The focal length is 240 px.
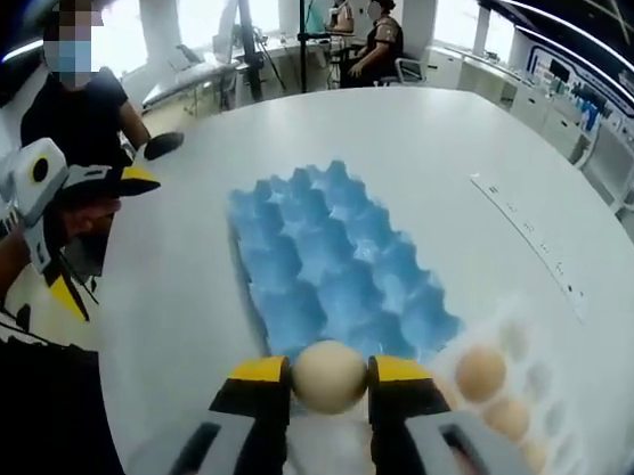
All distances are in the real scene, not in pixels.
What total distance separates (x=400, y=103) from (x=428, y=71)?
3.014 metres

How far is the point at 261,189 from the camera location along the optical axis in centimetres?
27.1

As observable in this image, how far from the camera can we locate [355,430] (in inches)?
4.62

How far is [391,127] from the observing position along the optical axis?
424mm

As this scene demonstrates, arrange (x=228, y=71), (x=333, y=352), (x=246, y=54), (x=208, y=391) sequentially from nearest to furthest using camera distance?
(x=333, y=352) < (x=208, y=391) < (x=228, y=71) < (x=246, y=54)

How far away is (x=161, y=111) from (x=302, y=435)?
4.277 meters

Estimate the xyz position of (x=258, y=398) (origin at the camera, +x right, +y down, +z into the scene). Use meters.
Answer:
(-0.020, 0.053, 0.065)

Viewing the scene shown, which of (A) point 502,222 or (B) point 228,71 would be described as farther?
(B) point 228,71

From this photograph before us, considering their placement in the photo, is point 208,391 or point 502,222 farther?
point 502,222

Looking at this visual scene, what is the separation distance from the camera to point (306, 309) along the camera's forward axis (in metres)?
0.182

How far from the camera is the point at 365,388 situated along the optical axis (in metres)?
0.096

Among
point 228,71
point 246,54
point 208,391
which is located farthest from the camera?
point 246,54

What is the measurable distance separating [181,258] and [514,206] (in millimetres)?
479

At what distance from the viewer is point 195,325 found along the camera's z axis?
198 mm

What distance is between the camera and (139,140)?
1.917 feet

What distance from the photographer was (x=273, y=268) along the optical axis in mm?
208

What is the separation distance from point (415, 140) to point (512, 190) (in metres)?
0.202

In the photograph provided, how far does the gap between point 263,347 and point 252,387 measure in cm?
12.4

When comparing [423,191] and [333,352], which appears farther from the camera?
[423,191]

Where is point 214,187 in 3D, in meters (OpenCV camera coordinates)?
(-0.149, -0.073, 0.322)

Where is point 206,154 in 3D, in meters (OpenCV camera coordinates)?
(-0.201, -0.152, 0.387)

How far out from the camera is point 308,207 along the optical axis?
0.810 ft

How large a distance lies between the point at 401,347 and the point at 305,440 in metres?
0.098
